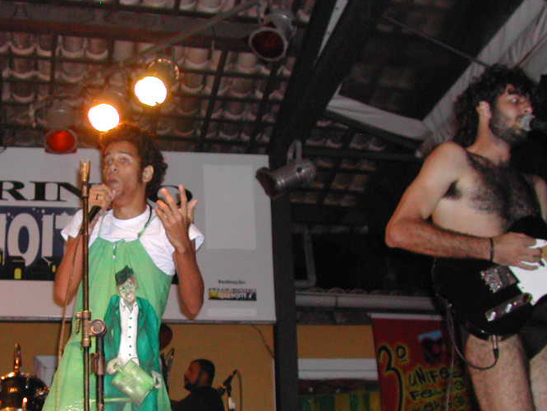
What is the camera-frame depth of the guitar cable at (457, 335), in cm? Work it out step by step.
Opposite edges: (443, 314), (499, 355)
Actual size across the view ≈ 20.8 cm
Size in pixels = √((499 - 443)² + (355 - 314)²) = 69 px
Focal length ≈ 920 px
Depth = focal length × actual size / size in pixels = 920 × 20.8 / 69 = 277.3 cm
